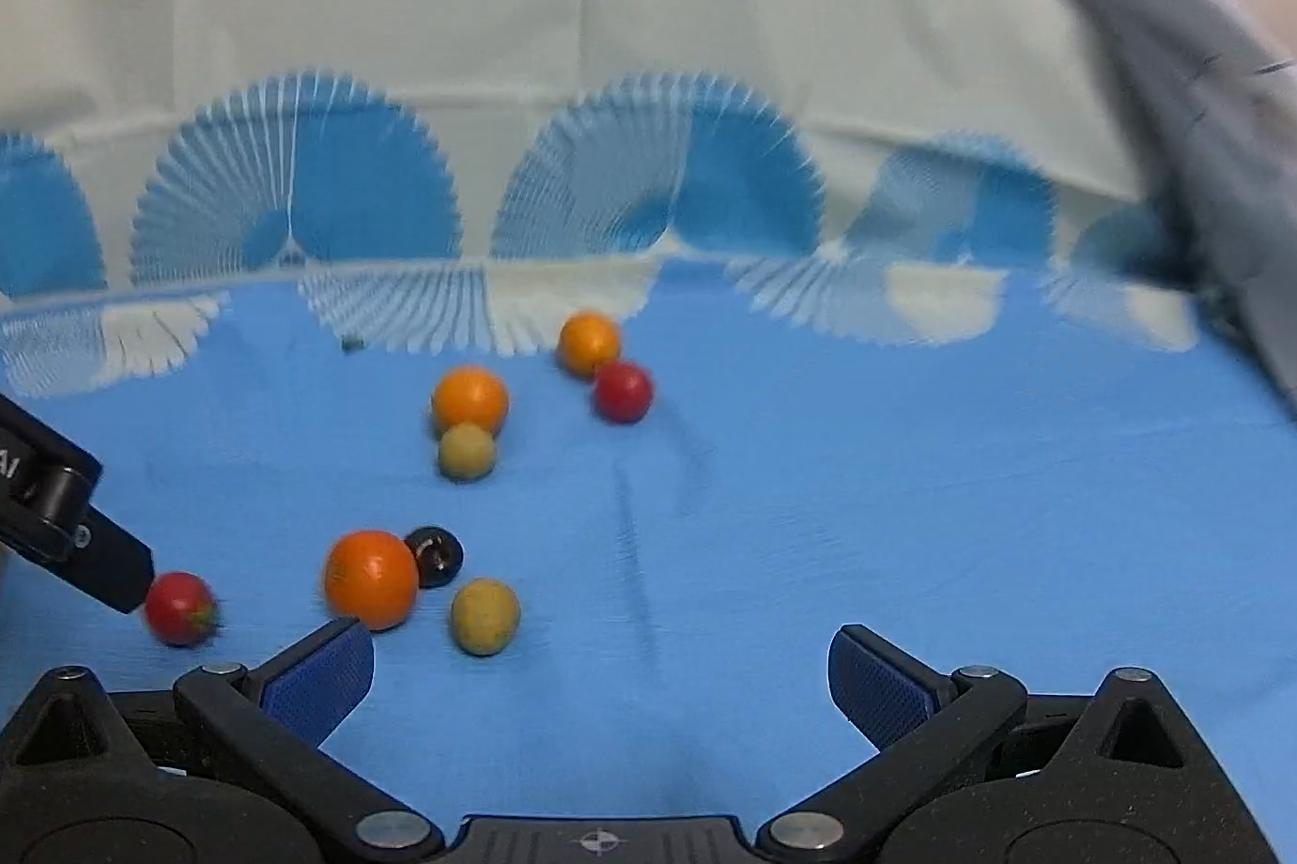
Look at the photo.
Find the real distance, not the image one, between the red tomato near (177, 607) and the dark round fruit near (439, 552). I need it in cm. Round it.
11

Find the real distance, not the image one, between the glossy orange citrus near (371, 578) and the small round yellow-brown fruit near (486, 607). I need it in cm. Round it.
4

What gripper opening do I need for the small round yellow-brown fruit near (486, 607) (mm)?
25

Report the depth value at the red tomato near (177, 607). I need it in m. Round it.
0.23

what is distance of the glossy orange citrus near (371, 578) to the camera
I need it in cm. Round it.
24

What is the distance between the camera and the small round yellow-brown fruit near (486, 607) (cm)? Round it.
24

